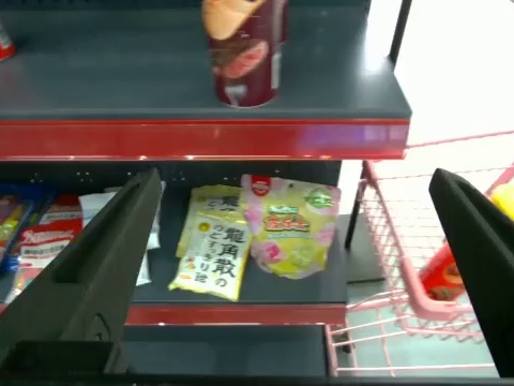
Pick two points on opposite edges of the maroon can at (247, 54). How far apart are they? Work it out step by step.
Real size ≈ 6.2 cm
Endpoints: (211, 54), (281, 54)
Size in pixels = 281 - 211 = 70 px
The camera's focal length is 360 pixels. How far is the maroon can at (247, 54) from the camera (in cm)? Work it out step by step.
Depth = focal length · real size / size in pixels = 360 · 6.2 / 70 = 31.9 cm
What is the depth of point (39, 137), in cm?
35.2
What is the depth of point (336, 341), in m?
1.04
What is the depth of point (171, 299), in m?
0.66
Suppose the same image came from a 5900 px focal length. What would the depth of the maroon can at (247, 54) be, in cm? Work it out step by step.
Depth = focal length · real size / size in pixels = 5900 · 6.2 / 70 = 522.6 cm
